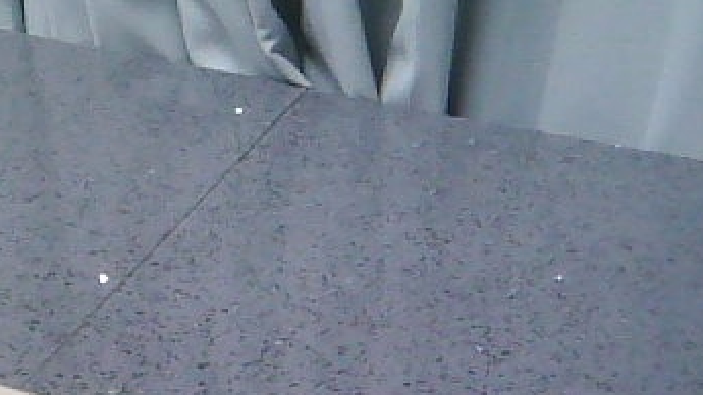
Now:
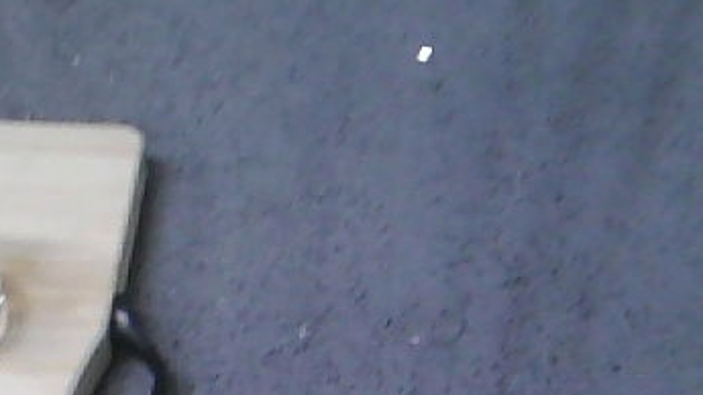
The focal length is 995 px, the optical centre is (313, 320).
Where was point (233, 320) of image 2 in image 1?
out of view
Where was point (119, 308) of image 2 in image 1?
out of view
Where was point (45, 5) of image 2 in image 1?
[474, 351]
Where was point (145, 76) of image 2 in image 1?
out of view
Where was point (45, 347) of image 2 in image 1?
out of view
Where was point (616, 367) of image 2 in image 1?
out of view
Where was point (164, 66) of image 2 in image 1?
out of view
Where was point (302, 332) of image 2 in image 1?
out of view
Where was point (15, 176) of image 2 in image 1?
out of view
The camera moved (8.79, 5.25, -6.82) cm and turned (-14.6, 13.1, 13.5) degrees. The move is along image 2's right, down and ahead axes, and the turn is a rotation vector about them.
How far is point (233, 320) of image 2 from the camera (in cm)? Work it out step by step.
In image 1: out of view, so can't triangulate
Depth by eye ≈ 34.6 cm
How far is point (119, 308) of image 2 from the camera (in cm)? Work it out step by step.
In image 1: out of view, so can't triangulate
Depth by eye ≈ 33.0 cm
